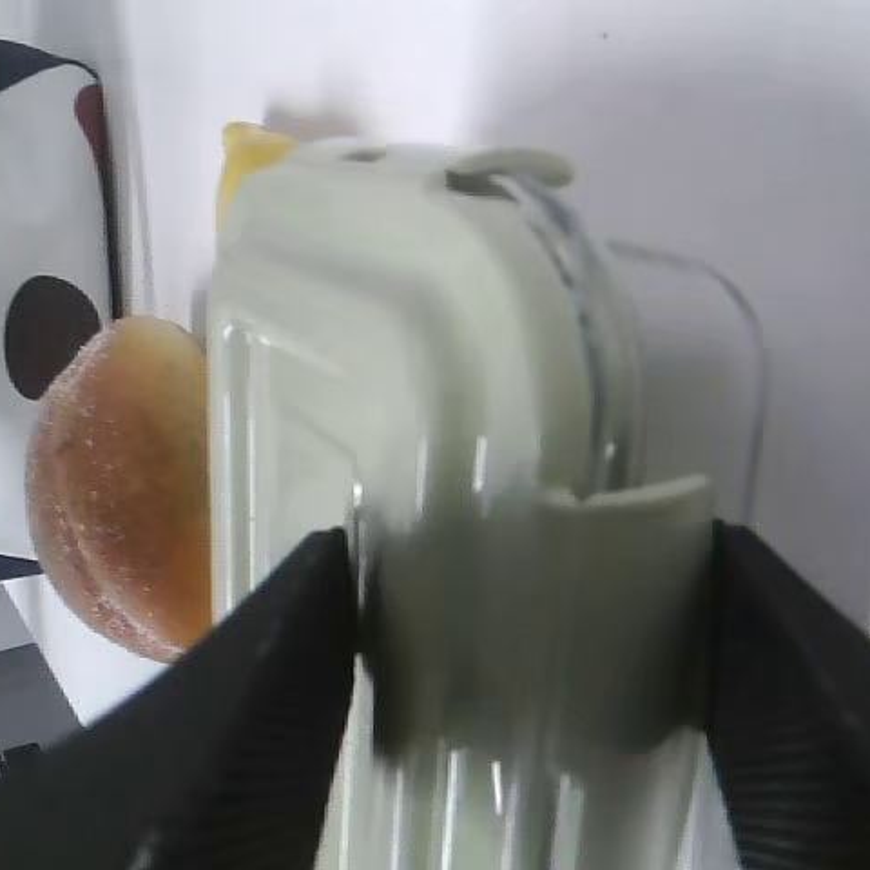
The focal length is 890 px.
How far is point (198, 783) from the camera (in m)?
0.07
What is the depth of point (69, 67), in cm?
38.1
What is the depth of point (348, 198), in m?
0.12
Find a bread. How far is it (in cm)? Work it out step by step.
Location: (118, 452)
Edges: (113, 323), (121, 644)
Size in the image = √((121 - 113)² + (644 - 323)²) = 321 px
Physical size ≈ 10.6 cm
Depth = focal length × physical size / size in the image = 890 × 10.6 / 321 = 29.4 cm
